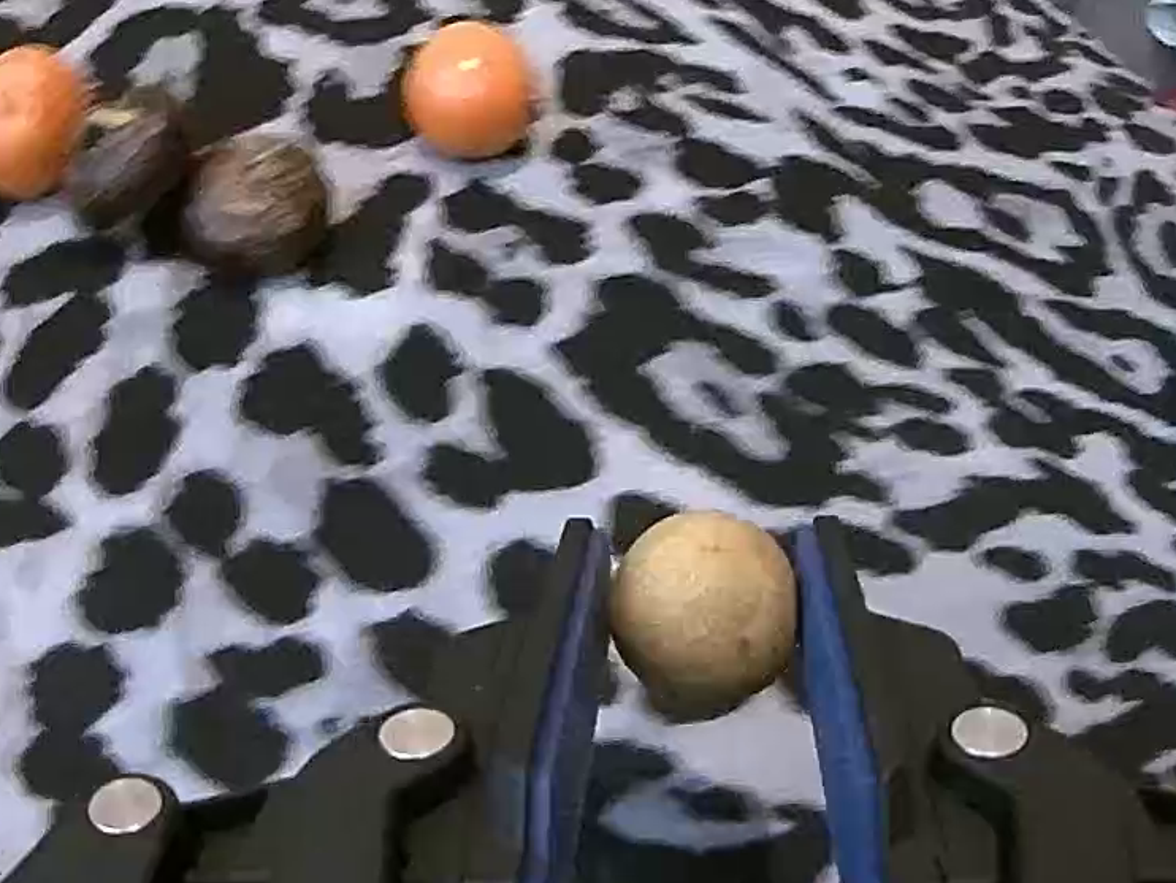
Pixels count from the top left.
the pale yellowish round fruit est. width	2.4 centimetres.
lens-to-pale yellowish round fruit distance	11.3 centimetres.
